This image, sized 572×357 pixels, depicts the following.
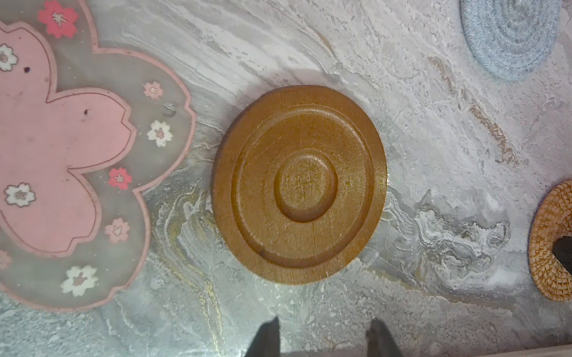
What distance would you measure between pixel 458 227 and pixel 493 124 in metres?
0.082

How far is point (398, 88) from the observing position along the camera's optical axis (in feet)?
0.762

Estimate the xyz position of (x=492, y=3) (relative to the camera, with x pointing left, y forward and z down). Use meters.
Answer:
(-0.155, 0.238, -0.122)

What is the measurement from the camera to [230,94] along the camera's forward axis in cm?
19.8

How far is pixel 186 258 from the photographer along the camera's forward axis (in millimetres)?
205

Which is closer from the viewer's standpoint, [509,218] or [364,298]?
[364,298]

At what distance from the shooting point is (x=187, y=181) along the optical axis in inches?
7.81

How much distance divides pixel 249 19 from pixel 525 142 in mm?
246

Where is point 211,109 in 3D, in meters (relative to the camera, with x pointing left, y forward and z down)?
(0.039, 0.196, -0.036)

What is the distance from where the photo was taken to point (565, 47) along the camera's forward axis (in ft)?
0.917

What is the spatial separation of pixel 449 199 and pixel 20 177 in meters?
0.257

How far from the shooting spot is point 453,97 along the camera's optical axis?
248 millimetres

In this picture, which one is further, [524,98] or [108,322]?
[524,98]

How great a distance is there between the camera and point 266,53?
0.656 feet

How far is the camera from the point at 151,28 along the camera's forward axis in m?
0.180

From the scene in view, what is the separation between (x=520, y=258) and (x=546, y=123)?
0.369ft

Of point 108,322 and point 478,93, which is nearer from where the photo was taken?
point 108,322
